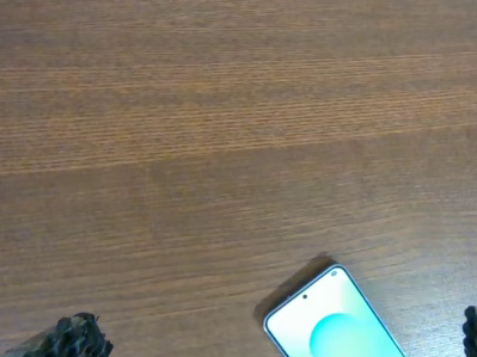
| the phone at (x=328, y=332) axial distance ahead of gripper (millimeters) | 132 |
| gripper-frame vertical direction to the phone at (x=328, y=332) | down |
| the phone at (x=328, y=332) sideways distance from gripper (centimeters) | right 2.9 |
